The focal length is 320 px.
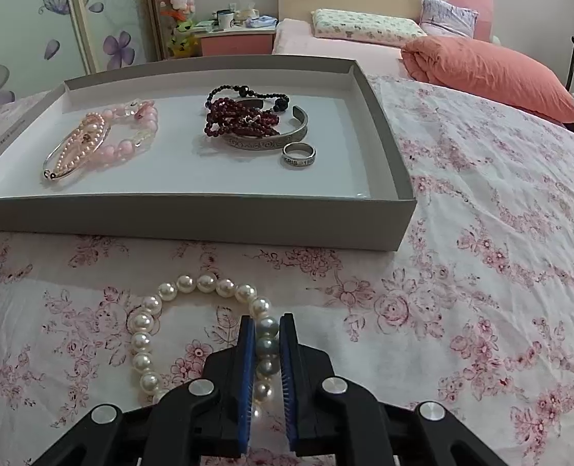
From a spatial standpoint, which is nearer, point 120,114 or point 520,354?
point 520,354

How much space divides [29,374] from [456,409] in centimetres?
19.4

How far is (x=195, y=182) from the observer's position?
189mm

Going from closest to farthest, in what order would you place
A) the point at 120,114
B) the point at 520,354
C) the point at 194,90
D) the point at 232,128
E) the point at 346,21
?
the point at 520,354
the point at 232,128
the point at 120,114
the point at 194,90
the point at 346,21

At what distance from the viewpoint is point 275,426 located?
3.98 inches

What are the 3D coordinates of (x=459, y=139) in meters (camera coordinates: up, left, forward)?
(0.083, -0.152, 0.241)

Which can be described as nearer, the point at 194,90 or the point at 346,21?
the point at 194,90

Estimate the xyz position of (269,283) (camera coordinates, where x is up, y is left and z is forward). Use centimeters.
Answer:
(-2.3, 0.8, 14.4)

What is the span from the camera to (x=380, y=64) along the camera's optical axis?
1208 millimetres

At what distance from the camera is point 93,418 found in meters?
0.053

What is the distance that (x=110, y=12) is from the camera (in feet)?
4.064

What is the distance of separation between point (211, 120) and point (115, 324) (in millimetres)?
155

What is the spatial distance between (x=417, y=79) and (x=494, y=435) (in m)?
1.319

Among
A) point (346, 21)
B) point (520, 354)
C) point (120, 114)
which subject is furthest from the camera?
point (346, 21)

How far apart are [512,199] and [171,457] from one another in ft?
0.823

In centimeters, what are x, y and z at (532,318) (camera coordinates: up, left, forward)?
(-4.4, -13.4, 12.9)

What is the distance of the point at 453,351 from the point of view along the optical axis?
0.395 feet

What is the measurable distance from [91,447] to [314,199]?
0.116m

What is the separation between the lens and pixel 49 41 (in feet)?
2.927

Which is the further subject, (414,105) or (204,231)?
(414,105)

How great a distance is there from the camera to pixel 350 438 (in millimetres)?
54

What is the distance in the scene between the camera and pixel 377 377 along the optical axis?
11.4cm

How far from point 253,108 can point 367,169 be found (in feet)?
0.320
